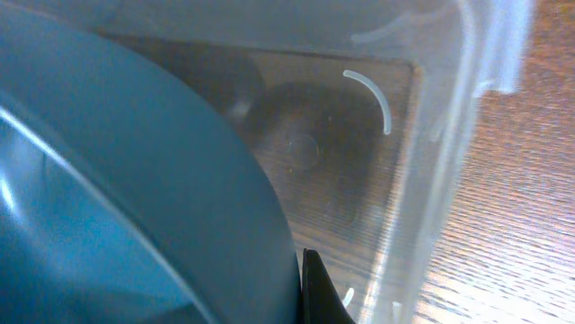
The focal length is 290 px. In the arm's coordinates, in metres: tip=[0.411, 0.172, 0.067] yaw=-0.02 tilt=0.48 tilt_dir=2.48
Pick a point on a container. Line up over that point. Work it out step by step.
Container: pixel (364, 180)
Going straight down, the gripper lands at: (336, 205)
Offset right in the picture: about 0.015 m
Offset up in the picture: about 0.015 m
Picture right, in the arm's axes = (cos(yaw), sin(yaw)) = (cos(-0.02), sin(-0.02)) = (1.000, -0.020)
Picture up, in the arm's axes = (-sin(yaw), cos(yaw)) = (0.020, 1.000)
Move = offset right * picture right + offset up * picture up = 0.015 * (1.000, -0.020) + 0.015 * (0.020, 1.000) = (0.015, 0.015) m
Goal = tip + move = (0.411, 0.172) + (0.015, 0.015) = (0.426, 0.187) m
Distance to move = sqrt(0.015^2 + 0.015^2) = 0.021 m
Lined up already (within 0.02 m)? 0.021 >= 0.02, so no
